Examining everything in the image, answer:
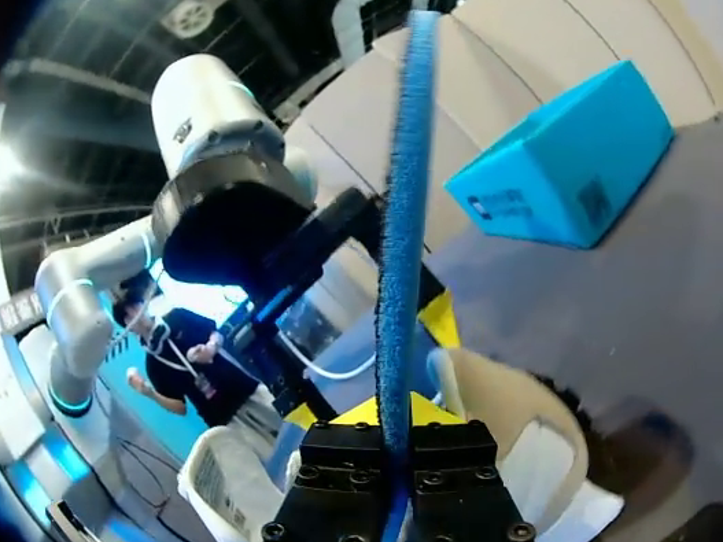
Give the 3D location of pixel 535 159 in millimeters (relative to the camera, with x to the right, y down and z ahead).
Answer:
(168, -114, 233)

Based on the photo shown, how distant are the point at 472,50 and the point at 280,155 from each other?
211.6 cm

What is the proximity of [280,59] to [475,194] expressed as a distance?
4.745m

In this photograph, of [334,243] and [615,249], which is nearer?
[334,243]

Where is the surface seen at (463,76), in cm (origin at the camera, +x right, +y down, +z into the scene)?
(60.4, -128.3, 148.1)

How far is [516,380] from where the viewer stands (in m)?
0.089

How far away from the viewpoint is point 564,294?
0.767 feet

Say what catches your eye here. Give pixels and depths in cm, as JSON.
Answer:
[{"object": "teal box", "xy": [565, 158], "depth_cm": 22.5}, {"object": "insole", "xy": [405, 211], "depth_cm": 7.0}]

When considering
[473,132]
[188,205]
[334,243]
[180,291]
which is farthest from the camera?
[180,291]

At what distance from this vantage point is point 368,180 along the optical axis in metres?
1.789

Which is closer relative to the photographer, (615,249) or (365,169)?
(615,249)

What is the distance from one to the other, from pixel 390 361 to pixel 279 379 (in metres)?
0.117

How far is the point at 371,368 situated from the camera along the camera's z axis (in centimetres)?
49.2

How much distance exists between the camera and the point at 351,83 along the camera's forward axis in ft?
5.264

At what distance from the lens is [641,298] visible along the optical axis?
0.468 feet

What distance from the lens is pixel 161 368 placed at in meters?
1.115

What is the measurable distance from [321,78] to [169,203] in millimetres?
5329

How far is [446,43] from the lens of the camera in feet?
4.832
